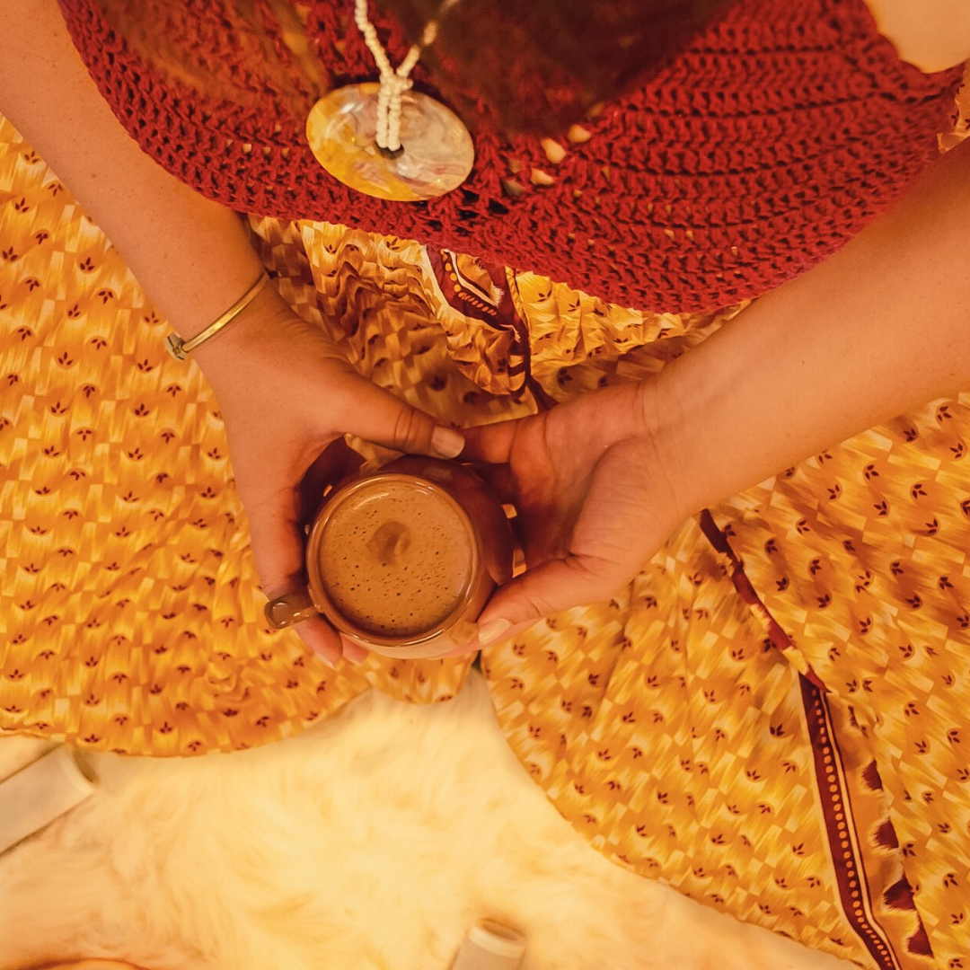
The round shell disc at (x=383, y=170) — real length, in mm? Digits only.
58
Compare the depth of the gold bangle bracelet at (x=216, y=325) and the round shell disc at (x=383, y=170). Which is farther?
gold bangle bracelet
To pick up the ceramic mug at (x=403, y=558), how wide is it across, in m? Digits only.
0.084
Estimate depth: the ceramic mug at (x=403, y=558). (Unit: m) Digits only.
0.519
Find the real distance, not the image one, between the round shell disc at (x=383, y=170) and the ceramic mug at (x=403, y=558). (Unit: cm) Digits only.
16.8
